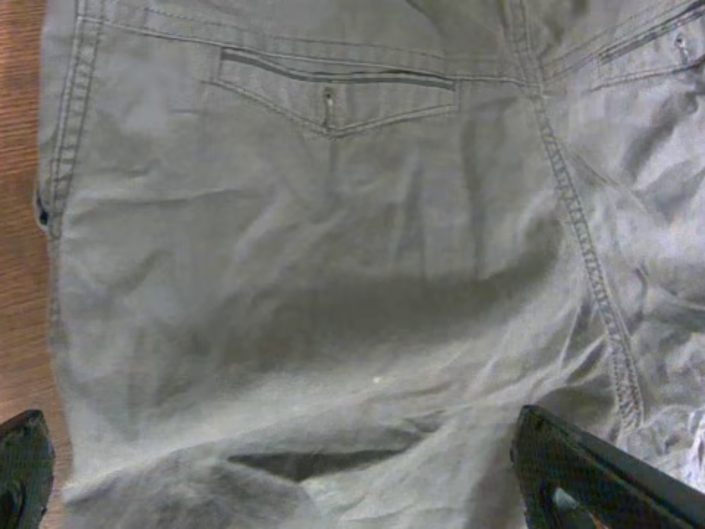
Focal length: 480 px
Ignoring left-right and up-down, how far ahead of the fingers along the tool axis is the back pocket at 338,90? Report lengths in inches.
7.9 inches
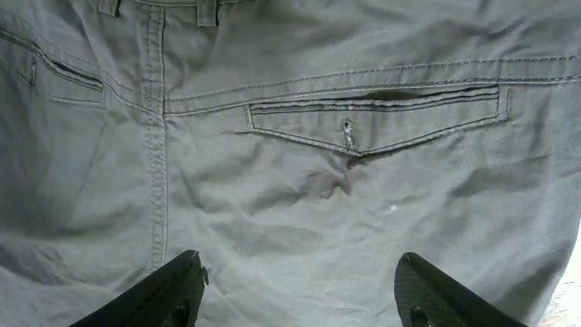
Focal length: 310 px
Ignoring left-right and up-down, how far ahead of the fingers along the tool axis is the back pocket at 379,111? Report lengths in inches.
3.8 inches
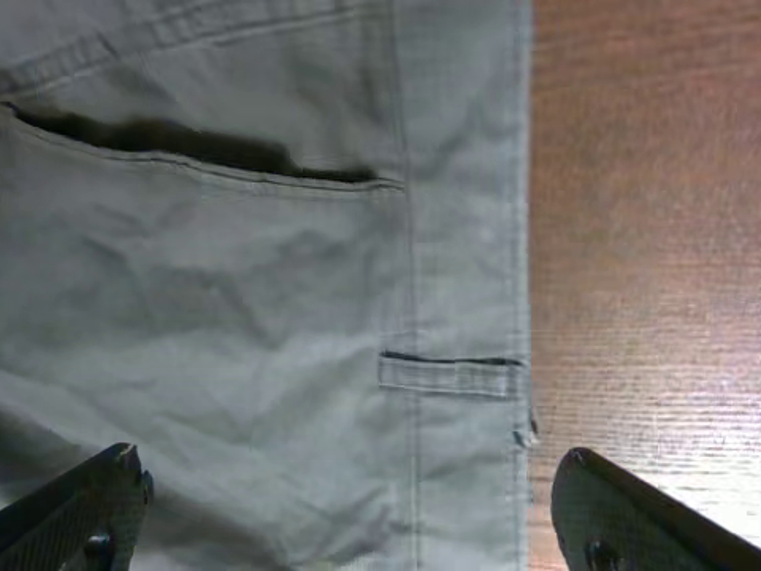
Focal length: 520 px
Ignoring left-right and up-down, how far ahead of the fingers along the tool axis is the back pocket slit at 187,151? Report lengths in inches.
6.2 inches
